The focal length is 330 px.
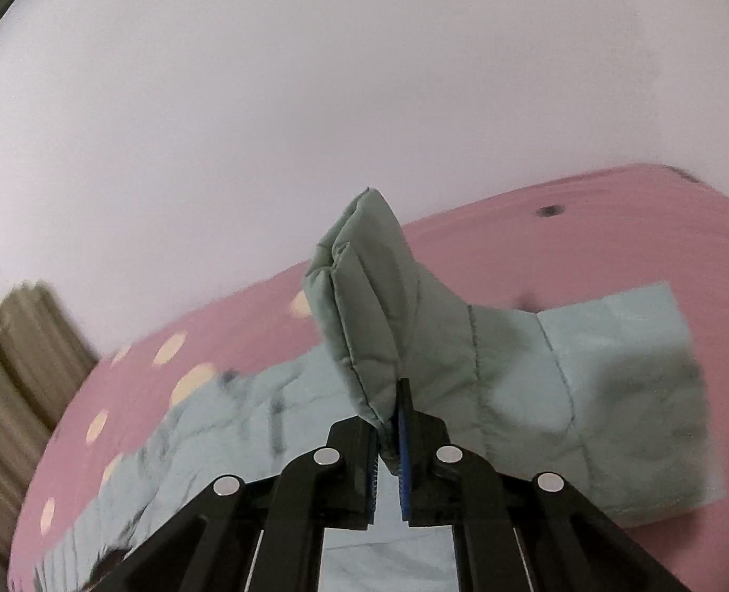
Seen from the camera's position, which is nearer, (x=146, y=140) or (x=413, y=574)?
(x=413, y=574)

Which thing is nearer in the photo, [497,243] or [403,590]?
[403,590]

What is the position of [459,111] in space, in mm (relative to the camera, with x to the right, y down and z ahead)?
(160, -328, 493)

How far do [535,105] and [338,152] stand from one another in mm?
379

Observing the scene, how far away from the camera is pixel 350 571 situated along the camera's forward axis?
0.610 ft

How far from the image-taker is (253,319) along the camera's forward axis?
2.127 feet

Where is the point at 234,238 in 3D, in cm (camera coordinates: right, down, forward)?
(-27.5, -12.4, 64.3)

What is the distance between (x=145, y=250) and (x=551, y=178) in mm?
917

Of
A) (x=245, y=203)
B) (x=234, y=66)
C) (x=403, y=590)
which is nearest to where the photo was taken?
(x=403, y=590)

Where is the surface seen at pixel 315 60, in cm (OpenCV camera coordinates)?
(-9.2, -41.0, 45.5)

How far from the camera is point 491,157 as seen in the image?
0.533m

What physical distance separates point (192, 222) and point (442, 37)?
609 millimetres

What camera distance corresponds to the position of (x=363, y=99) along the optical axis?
49.3 centimetres

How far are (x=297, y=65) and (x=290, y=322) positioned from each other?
1.525 ft

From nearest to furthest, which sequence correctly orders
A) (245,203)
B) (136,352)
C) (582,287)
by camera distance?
(582,287) → (245,203) → (136,352)

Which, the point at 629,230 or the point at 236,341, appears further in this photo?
the point at 236,341

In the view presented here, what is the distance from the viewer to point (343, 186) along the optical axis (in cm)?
58.2

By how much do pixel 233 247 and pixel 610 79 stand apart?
873 millimetres

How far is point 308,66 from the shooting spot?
46.2 centimetres

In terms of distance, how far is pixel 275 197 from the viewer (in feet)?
1.954

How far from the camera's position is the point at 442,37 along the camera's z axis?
420 mm

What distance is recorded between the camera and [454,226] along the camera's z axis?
0.568 metres

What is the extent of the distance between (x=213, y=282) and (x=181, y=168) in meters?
0.274
